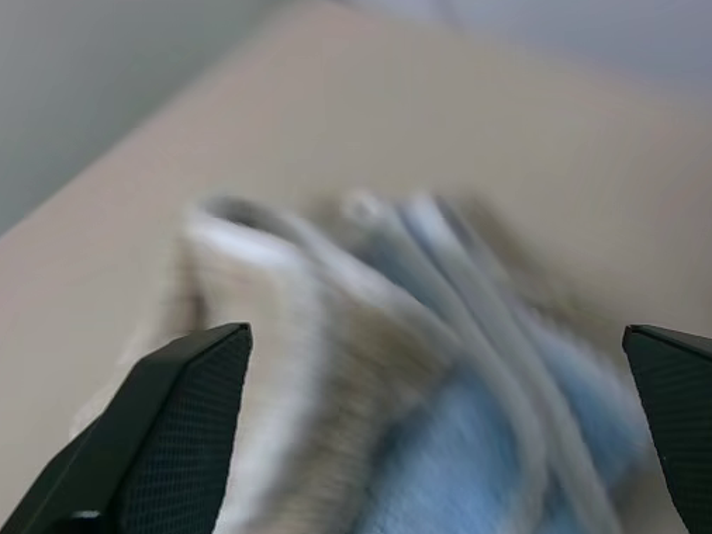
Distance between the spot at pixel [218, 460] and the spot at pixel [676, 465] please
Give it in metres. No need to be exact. 0.07
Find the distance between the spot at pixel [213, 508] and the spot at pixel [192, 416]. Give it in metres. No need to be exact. 0.02
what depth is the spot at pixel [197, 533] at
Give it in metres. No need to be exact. 0.08
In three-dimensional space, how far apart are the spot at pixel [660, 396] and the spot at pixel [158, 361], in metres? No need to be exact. 0.08
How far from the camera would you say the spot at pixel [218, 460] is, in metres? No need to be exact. 0.09
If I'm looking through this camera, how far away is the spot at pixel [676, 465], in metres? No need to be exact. 0.09
